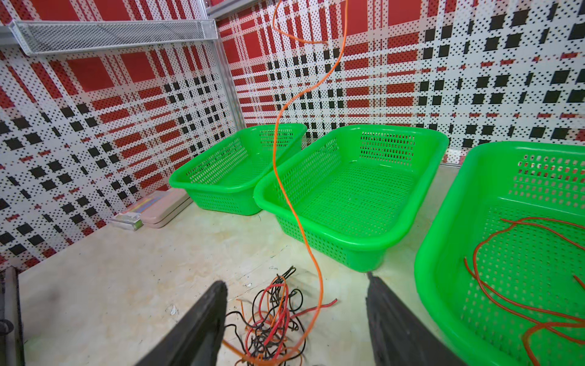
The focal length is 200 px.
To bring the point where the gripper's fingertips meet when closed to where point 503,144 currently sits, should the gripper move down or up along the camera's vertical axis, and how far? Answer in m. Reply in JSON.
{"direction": "up", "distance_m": 0.108}

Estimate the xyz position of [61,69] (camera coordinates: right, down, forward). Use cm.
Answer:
(-56.7, -25.0, 49.6)

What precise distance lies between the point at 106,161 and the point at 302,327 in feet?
2.232

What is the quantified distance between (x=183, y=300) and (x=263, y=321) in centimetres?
14.6

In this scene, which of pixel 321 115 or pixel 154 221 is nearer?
pixel 154 221

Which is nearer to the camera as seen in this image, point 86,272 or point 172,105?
point 86,272

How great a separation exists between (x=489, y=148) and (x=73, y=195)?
955mm

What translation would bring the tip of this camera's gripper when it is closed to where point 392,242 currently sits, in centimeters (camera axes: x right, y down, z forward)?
(11.2, 1.6, 14.0)

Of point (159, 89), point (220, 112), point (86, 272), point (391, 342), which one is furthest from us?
point (220, 112)

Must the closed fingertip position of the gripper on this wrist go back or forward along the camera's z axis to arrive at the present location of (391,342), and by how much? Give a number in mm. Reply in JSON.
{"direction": "back", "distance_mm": 23}

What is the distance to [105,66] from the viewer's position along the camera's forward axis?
55.5 cm

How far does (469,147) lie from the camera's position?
51.7cm

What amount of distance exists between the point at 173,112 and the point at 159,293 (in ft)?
1.889

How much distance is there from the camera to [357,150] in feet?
1.894

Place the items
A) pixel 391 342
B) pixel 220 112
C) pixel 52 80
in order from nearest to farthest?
1. pixel 391 342
2. pixel 52 80
3. pixel 220 112

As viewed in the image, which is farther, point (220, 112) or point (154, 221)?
point (220, 112)

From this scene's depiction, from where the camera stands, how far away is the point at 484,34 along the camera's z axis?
1.340ft

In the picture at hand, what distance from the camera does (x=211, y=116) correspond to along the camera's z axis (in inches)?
32.77

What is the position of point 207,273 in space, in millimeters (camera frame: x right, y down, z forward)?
(-155, 155, 364)

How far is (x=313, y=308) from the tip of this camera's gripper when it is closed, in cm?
22.1

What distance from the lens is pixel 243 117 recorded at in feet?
3.033

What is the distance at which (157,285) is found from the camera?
36.2 cm

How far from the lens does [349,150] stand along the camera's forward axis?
583 millimetres

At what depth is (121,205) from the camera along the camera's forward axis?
634 mm

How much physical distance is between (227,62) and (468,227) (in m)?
0.889

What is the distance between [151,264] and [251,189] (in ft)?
0.788

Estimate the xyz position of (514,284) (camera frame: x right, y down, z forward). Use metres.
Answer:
(0.276, 0.123, 0.256)
